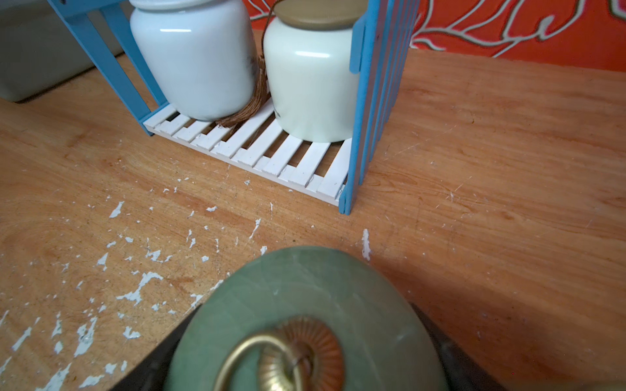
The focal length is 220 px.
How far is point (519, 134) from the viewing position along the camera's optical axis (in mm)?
269

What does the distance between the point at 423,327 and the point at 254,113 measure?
27.5 centimetres

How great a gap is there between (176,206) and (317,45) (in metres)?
0.201

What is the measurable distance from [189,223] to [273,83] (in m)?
0.158

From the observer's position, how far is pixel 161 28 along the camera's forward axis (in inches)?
8.07

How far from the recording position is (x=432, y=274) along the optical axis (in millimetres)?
176

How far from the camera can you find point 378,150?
265mm

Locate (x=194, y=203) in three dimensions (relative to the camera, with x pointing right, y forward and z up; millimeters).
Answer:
(-118, 231, -13)

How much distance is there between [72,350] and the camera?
6.19 inches

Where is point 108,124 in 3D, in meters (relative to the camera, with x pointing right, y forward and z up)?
(-0.297, 0.327, 0.092)

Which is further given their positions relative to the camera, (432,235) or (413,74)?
(413,74)

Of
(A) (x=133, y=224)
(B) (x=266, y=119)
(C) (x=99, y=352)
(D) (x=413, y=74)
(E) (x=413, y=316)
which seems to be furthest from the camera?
(D) (x=413, y=74)

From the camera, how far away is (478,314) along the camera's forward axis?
0.158 metres

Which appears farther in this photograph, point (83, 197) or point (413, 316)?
point (83, 197)

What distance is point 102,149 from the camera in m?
0.293

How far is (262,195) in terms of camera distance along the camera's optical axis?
0.766ft

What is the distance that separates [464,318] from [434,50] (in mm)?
444
